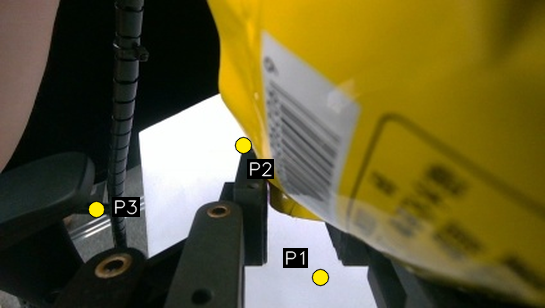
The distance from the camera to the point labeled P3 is 1212 mm.
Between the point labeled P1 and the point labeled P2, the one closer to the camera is the point labeled P1.
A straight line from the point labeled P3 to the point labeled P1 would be 1300 mm long.
